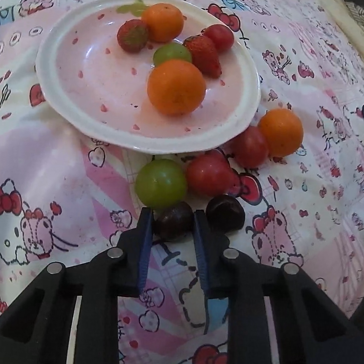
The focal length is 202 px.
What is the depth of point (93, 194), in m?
0.12
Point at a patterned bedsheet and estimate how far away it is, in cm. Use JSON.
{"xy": [6, 150], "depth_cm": 9.9}
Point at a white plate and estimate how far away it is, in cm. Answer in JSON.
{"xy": [56, 62], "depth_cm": 12.7}
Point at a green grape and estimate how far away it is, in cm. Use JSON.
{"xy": [160, 183], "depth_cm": 11.8}
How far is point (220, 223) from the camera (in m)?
0.12
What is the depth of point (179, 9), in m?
0.18
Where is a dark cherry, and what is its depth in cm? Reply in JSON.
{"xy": [173, 222], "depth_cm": 11.1}
